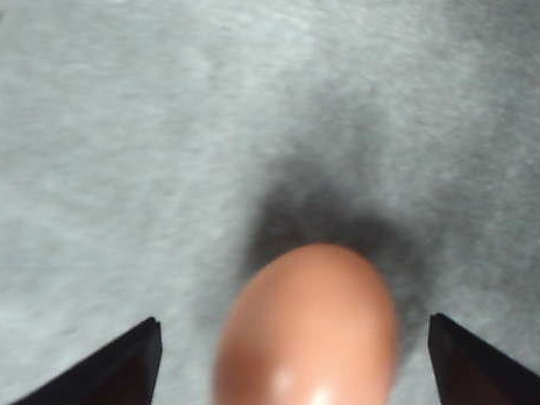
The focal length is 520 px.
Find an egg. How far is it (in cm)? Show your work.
Position in the image: (308, 353)
Edges: (215, 366), (395, 366)
Apparent span = 395 − 215 = 180 px
Actual span ≈ 4.2 cm
Distance from the camera = focal length × actual span ÷ apparent span = 520 × 4.2 ÷ 180 = 12.1 cm
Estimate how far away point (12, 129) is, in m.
0.169
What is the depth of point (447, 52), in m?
0.147
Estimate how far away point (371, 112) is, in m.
0.150
